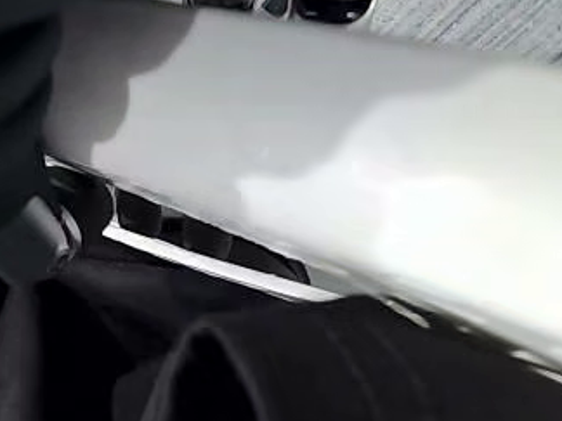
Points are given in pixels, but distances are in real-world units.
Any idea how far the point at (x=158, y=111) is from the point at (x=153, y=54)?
0.3 inches

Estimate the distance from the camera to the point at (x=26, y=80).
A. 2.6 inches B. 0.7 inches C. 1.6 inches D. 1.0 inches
A

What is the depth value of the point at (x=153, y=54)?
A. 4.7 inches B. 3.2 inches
B

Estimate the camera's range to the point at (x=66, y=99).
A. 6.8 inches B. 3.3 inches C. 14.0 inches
B

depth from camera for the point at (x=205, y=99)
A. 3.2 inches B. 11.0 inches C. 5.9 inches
A

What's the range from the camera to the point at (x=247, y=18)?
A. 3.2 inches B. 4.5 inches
A

